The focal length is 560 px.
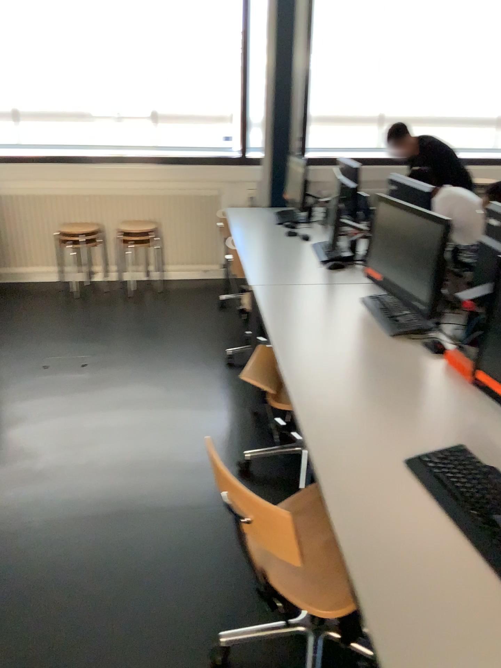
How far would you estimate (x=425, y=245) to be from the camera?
2.19 m

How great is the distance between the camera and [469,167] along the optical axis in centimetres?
431

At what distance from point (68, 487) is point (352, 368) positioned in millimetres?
1368

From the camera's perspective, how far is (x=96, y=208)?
16.0 ft

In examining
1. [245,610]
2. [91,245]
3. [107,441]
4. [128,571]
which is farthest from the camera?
[91,245]

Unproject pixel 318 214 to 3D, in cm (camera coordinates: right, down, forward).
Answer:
(54, -88, 431)

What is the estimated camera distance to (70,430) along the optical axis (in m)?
2.84

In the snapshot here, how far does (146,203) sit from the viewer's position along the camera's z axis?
196 inches

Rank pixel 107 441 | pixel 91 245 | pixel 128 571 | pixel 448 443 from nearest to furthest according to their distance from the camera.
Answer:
pixel 448 443 → pixel 128 571 → pixel 107 441 → pixel 91 245

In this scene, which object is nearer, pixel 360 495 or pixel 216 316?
pixel 360 495

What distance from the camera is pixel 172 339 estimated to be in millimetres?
3955

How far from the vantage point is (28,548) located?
210cm

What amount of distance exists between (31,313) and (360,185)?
2839 mm

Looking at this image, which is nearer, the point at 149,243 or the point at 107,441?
the point at 107,441

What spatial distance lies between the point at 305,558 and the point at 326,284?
1658 mm

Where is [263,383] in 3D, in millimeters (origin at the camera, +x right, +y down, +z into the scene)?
(62, 252, 2455)

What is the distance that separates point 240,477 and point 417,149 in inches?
118

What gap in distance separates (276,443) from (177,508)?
0.66 m

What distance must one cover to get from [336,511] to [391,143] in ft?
12.4

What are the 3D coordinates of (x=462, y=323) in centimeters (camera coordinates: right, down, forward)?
(87, -1, 227)

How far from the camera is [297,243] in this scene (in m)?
3.69

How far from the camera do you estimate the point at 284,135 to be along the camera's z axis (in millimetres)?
4695

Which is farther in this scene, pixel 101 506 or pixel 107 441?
pixel 107 441
